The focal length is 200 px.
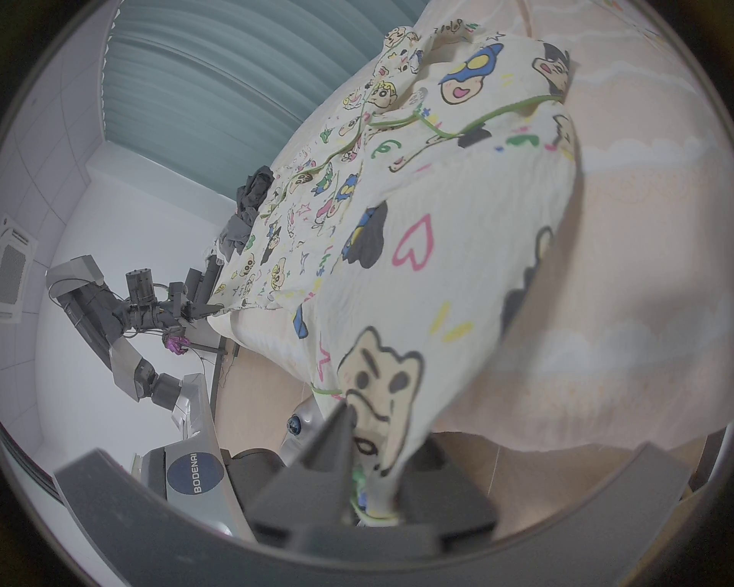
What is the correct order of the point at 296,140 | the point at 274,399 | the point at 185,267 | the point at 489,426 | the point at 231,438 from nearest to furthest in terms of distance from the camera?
the point at 489,426 < the point at 296,140 < the point at 274,399 < the point at 231,438 < the point at 185,267

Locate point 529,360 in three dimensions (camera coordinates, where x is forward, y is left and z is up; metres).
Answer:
(0.053, -0.055, -0.023)

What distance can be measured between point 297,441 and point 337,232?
0.449 m

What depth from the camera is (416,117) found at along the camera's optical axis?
0.368ft

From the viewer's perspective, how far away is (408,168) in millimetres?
119

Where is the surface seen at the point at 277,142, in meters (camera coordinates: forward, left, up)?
(1.505, 0.845, 1.432)

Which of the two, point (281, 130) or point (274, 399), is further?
point (281, 130)

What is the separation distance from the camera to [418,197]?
0.101m

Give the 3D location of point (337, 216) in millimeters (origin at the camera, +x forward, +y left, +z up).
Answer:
(169, 26, 69)

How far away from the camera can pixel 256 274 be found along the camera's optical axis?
314 millimetres

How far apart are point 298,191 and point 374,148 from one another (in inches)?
8.46

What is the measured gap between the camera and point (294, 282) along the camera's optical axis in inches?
8.51

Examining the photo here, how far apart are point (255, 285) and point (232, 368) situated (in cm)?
212.9

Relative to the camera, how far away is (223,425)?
1.567 m

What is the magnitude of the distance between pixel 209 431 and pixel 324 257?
13.17 inches

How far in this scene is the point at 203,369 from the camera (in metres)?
2.029

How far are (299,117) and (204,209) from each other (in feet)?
5.766

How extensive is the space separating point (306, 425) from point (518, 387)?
43.7 centimetres

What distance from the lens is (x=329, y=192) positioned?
21.0cm

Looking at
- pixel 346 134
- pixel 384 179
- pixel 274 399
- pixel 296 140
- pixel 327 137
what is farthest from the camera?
pixel 274 399

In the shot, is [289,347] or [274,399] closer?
[289,347]

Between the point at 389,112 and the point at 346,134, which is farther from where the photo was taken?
the point at 346,134

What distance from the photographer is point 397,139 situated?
0.391ft
